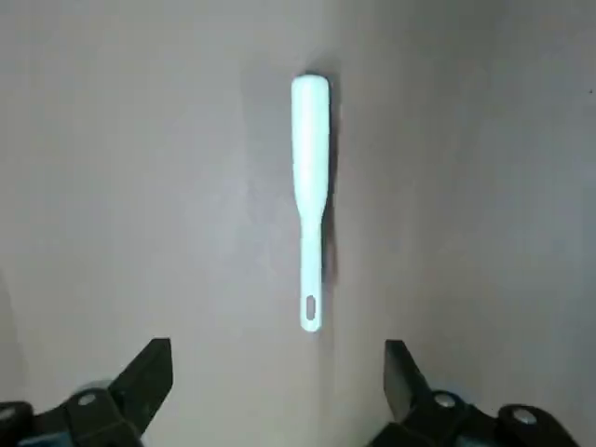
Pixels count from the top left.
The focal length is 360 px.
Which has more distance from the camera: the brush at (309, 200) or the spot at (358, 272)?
spot at (358, 272)
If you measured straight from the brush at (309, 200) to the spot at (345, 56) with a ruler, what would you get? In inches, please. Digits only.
6.6
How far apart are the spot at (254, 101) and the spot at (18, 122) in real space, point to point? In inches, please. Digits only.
12.1
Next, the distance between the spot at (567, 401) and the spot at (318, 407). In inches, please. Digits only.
13.8
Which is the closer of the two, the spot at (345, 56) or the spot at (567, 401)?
spot at (345, 56)
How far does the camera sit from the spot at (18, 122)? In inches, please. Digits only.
17.9
